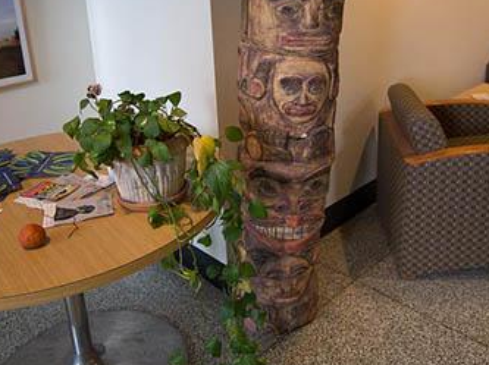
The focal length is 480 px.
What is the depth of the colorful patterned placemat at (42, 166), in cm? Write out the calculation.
Edges: (9, 166), (74, 162)
Real size ≈ 23.2 cm
Size in the image = √((74 − 9)² + (166 − 162)²) = 65 px
Distance = focal length × real size / size in the image = 480 × 23.2 / 65 = 171.3 cm
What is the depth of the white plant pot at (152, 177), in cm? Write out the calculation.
Edges: (116, 189), (188, 160)
Real size ≈ 22.3 cm
Size in the image = √((188 − 116)² + (189 − 160)²) = 78 px
Distance = focal length × real size / size in the image = 480 × 22.3 / 78 = 137.2 cm
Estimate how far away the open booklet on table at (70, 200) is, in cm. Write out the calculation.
Edges: (15, 201), (112, 182)
Real size ≈ 30.6 cm
Size in the image = √((112 − 15)² + (201 − 182)²) = 99 px
Distance = focal length × real size / size in the image = 480 × 30.6 / 99 = 148.4 cm
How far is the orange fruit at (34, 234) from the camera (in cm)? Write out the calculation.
Edges: (18, 236), (47, 236)
Real size ≈ 7.5 cm
Size in the image = 47 − 18 = 29 px
Distance = focal length × real size / size in the image = 480 × 7.5 / 29 = 124.1 cm
